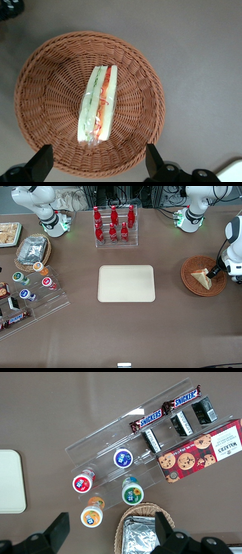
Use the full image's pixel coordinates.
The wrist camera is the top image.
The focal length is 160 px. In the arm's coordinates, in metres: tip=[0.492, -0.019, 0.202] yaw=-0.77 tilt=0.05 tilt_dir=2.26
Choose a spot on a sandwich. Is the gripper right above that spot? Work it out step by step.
Sandwich: at (98, 103)
Where the gripper would land: (118, 106)
Gap right in the image ≈ -0.028 m
Gap up in the image ≈ 0.023 m
Image right, in the arm's axes = (cos(yaw), sin(yaw)) = (cos(-0.77), sin(-0.77)) = (0.718, -0.696)
Image up, in the arm's axes = (-sin(yaw), cos(yaw)) = (0.696, 0.718)
Move = gap right * image right + gap up * image up = -0.028 * (0.718, -0.696) + 0.023 * (0.696, 0.718) = (-0.004, 0.036) m
Target = tip + move = (0.492, -0.019) + (-0.004, 0.036) = (0.488, 0.017) m
Length of the move = sqrt((-0.004)^2 + 0.036^2) = 0.036 m
Lined up (within 0.02 m)? 0.036 >= 0.02, so no
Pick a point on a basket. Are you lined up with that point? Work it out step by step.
Basket: at (49, 76)
Where the gripper would land: (118, 106)
Gap right in the image ≈ -0.146 m
Gap up in the image ≈ 0.066 m
Image right, in the arm's axes = (cos(yaw), sin(yaw)) = (cos(-0.77), sin(-0.77)) = (0.718, -0.696)
Image up, in the arm's axes = (-sin(yaw), cos(yaw)) = (0.696, 0.718)
Move = gap right * image right + gap up * image up = -0.146 * (0.718, -0.696) + 0.066 * (0.696, 0.718) = (-0.059, 0.149) m
Target = tip + move = (0.492, -0.019) + (-0.059, 0.149) = (0.433, 0.130) m
Length of the move = sqrt((-0.059)^2 + 0.149^2) = 0.160 m
Lined up (within 0.02 m)? 0.160 >= 0.02, so no
